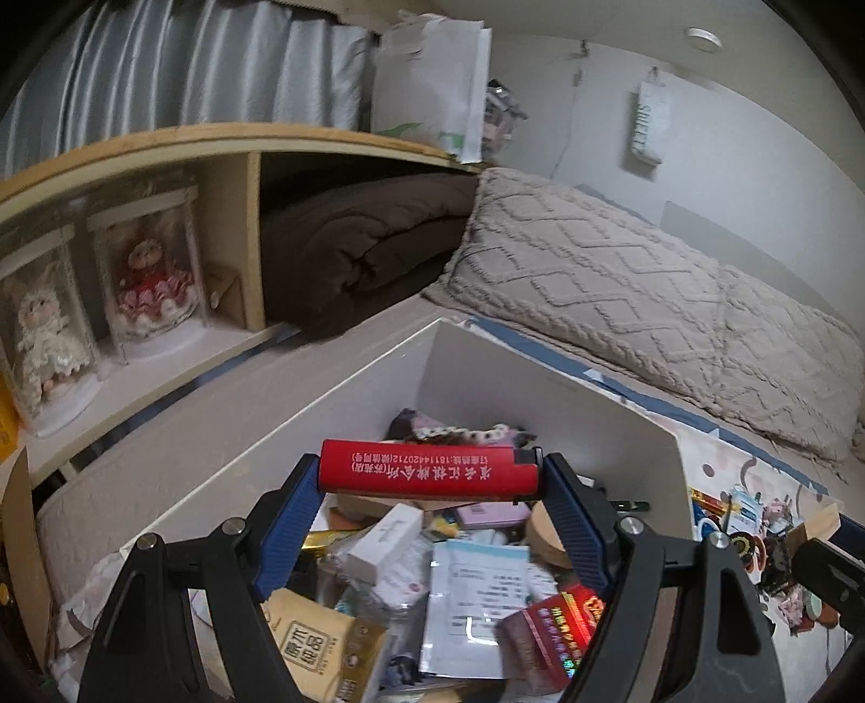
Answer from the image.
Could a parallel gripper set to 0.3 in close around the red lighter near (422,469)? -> no
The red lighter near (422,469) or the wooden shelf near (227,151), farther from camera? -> wooden shelf
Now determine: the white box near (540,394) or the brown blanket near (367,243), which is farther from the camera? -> brown blanket
